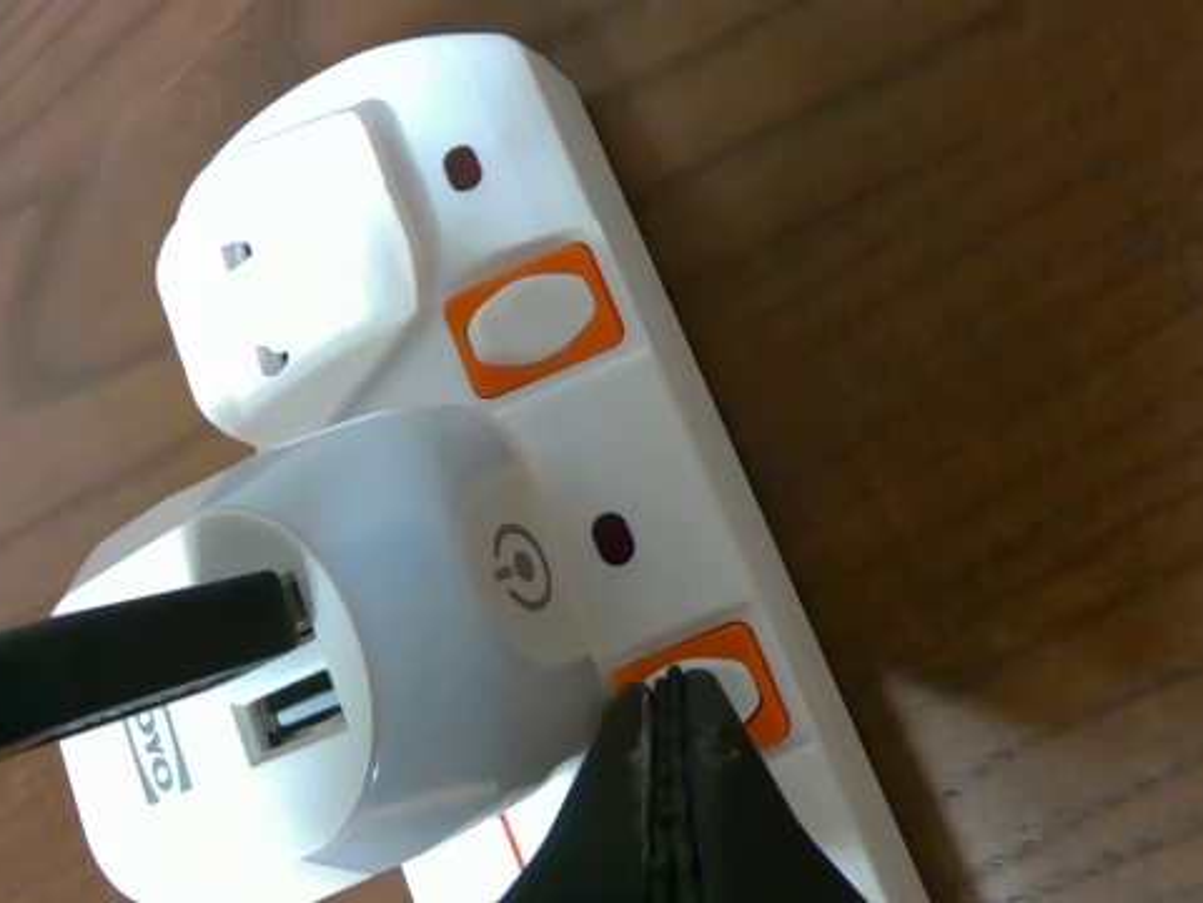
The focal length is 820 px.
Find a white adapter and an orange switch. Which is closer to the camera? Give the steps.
White adapter: pixel (281, 786), depth: about 8.2 cm
Orange switch: pixel (728, 643), depth: about 10.3 cm
Comparison: 8.2 < 10.3
Answer: white adapter
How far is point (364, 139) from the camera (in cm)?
11.2
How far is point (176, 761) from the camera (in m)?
0.089
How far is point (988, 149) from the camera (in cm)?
10.8
